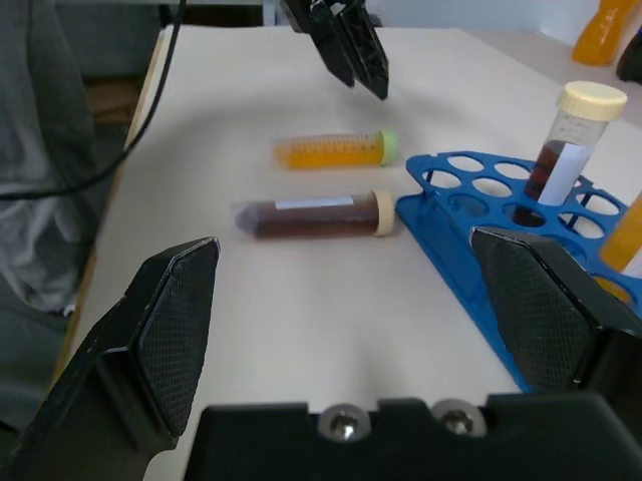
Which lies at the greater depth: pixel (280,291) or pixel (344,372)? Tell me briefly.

Looks like pixel (280,291).

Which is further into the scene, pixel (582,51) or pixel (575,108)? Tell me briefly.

Looks like pixel (582,51).

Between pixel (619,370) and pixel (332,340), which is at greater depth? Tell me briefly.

Pixel (332,340), I'd say.

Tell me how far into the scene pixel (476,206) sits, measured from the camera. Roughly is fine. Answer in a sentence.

It's about 28 cm away.

